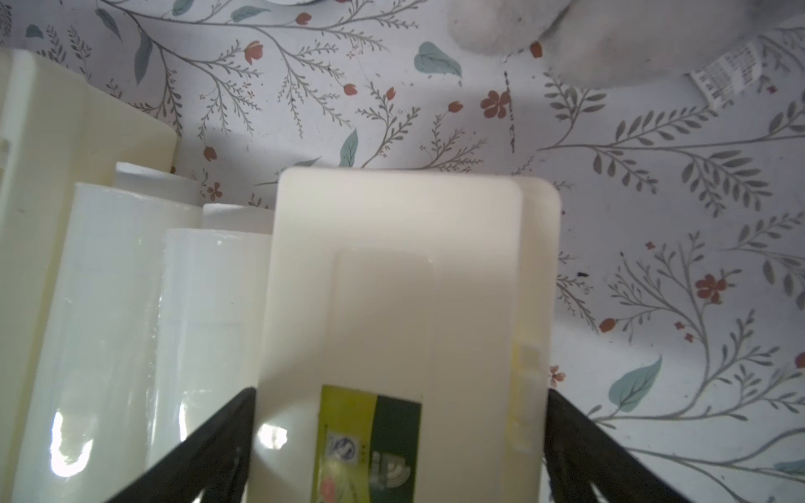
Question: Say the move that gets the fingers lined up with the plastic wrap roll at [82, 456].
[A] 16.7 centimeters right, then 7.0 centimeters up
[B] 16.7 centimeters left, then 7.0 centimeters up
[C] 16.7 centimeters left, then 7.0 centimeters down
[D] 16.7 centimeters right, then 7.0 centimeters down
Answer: C

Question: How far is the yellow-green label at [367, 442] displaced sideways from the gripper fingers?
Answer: 1.0 centimeters left.

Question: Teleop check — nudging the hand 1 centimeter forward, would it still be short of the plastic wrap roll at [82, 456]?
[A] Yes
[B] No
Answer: A

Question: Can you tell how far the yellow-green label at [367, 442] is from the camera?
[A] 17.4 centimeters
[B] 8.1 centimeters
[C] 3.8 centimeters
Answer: B

